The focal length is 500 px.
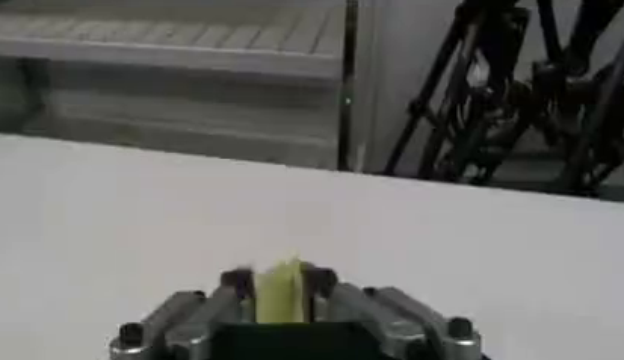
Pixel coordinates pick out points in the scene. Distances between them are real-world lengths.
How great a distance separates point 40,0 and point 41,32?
11.09 inches

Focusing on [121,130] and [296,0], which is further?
[121,130]

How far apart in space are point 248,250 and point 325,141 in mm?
976

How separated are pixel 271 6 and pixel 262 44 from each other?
228 mm

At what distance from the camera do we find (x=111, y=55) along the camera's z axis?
918mm

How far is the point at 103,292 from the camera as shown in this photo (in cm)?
32.4

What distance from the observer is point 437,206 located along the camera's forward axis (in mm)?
412

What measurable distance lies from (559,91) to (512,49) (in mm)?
198

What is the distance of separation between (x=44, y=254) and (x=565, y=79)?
90.3 centimetres

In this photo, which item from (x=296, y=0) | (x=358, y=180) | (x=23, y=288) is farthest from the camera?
(x=296, y=0)

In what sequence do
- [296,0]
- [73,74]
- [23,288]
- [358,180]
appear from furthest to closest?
[73,74] → [296,0] → [358,180] → [23,288]

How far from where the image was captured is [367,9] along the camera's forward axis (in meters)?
1.17

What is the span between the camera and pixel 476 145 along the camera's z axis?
37.05 inches

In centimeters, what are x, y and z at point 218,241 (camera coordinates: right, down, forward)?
(-7.0, 4.5, 36.9)

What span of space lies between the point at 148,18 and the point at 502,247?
3.058 ft

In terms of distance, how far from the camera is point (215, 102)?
1327 millimetres

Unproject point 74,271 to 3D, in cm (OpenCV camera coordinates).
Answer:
(-16.7, 6.4, 33.9)

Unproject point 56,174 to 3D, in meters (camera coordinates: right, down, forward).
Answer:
(-0.233, -0.005, 0.437)

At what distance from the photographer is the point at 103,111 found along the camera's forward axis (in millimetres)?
1409

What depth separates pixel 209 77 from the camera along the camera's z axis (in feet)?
4.24

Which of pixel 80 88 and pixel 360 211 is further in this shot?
pixel 80 88

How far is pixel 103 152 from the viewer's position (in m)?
0.47

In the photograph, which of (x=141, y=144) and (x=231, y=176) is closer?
(x=231, y=176)
